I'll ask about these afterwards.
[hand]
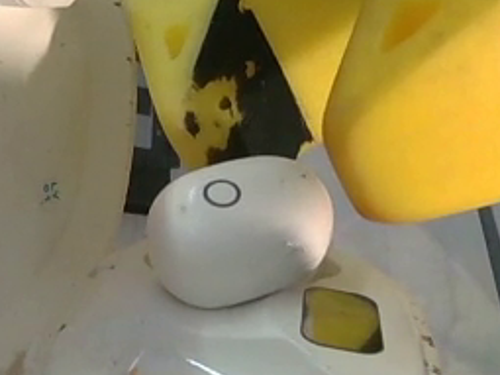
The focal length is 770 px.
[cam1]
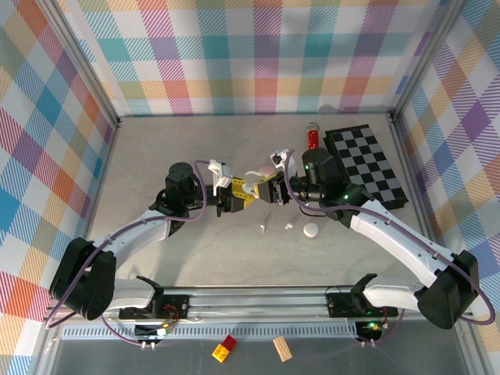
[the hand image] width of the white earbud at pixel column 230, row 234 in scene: 2 cm.
